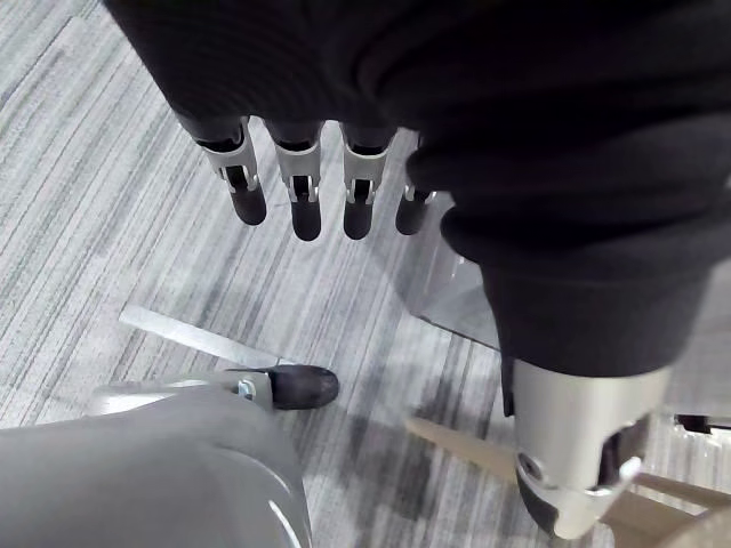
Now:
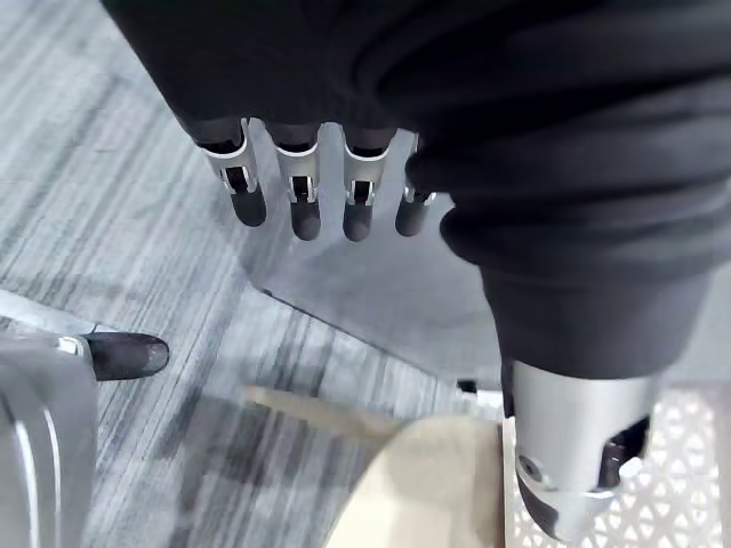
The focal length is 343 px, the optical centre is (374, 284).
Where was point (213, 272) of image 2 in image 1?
[369, 303]
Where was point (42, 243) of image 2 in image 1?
[238, 290]
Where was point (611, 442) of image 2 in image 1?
on the gripper
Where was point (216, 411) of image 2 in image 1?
[382, 443]
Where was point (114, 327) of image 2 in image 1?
[292, 360]
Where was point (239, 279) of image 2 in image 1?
[395, 307]
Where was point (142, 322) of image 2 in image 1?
[314, 355]
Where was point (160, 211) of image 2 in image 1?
[322, 251]
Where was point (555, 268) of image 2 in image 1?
on the gripper
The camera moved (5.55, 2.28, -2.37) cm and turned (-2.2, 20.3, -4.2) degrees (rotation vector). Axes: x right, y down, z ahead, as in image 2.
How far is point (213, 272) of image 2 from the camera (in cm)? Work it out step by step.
Match in image 1: (369, 303)
Lens distortion: small
With the camera's turn undone = (369, 303) rotated by (2.2, -20.3, 4.2) degrees = (241, 285)
Parallax in x = 241 - 213 = 28 px
Pixels from centre = 241 - 374 = -133 px
Depth = (focal length * move right - pixels from centre * move ahead) / parallax = (343 * 5.55 - (-133) * (-2.37)) / 28 = (1903.65 - 315.21) / 28 = 1588.44 / 28 = 56.7 cm
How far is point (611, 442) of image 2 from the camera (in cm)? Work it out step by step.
Match in image 1: it moves with the camera, so can't triangulate
Estimated depth ≈ 8.6 cm
